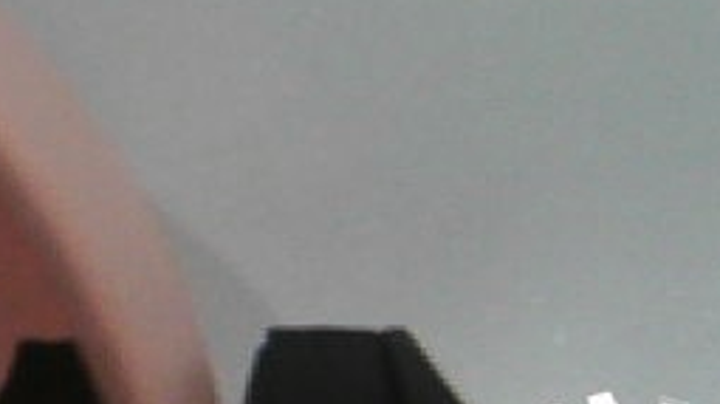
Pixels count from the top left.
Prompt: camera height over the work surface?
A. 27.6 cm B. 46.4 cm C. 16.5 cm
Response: C

